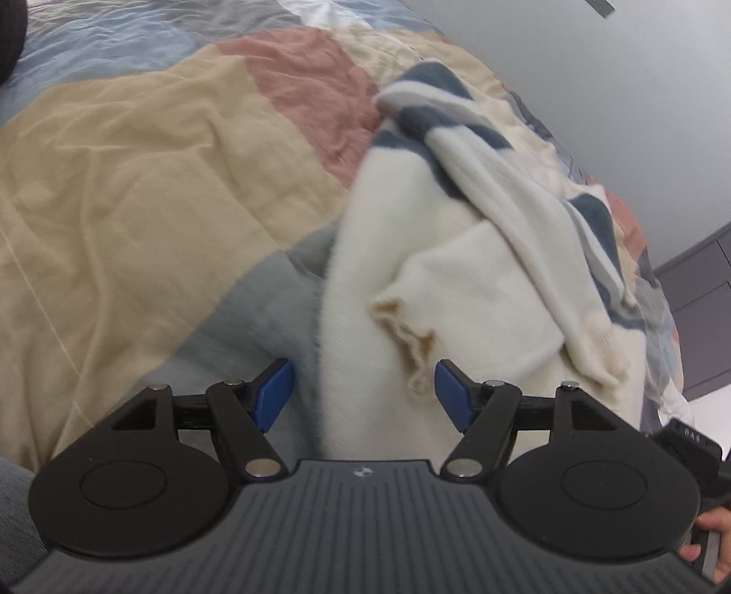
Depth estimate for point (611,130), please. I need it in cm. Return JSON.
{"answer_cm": 113.7}
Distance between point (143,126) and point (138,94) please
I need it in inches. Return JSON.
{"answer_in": 2.0}
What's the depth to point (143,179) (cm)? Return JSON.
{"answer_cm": 16.5}
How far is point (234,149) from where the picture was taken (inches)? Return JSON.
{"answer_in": 8.1}
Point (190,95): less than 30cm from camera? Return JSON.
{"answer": true}
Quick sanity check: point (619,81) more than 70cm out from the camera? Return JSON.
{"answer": true}
